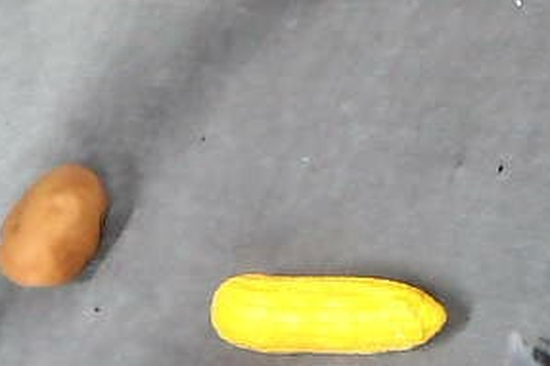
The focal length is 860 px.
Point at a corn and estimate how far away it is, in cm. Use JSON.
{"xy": [257, 313], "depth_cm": 47.3}
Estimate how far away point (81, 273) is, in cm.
60.9
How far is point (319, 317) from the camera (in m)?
0.454
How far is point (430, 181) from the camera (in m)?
0.499
